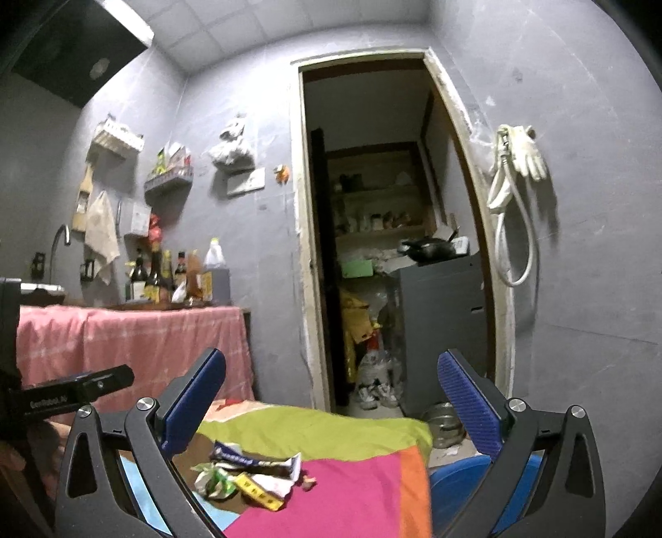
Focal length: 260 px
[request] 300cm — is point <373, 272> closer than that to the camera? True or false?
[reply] True
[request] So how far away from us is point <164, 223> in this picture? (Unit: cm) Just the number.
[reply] 101.5
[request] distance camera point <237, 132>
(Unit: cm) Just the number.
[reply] 90.4
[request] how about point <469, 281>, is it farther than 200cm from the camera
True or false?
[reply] False
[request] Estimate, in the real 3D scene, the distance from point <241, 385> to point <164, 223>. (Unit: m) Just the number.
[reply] 0.835
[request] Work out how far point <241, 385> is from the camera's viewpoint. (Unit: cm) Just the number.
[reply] 72.9
